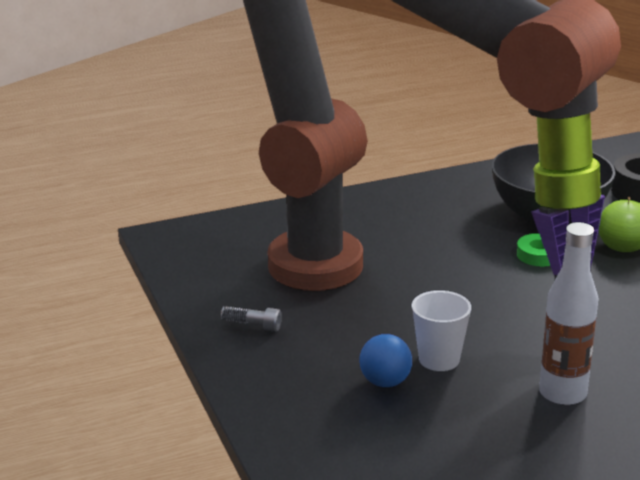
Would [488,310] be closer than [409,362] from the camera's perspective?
No

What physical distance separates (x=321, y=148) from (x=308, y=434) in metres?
0.406

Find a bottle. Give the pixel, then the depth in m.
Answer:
(570, 323), 1.403 m

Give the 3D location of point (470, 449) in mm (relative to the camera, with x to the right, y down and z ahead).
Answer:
(178, 247, 1384)

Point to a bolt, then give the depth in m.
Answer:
[254, 317], 1.606 m

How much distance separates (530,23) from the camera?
4.443ft

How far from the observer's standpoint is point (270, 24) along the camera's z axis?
1.575 meters

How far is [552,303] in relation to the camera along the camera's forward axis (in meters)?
1.408

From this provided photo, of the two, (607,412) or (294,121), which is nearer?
(607,412)

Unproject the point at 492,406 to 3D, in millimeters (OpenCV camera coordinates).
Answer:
(214, 207, 1457)

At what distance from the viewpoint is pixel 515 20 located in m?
1.391

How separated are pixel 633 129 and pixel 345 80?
120.7 centimetres

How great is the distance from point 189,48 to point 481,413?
4.064 m

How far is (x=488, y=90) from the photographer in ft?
15.695

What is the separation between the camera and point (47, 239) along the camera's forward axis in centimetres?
370.7

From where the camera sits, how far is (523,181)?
195.8 centimetres

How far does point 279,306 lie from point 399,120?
2926mm

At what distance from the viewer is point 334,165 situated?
1628 millimetres
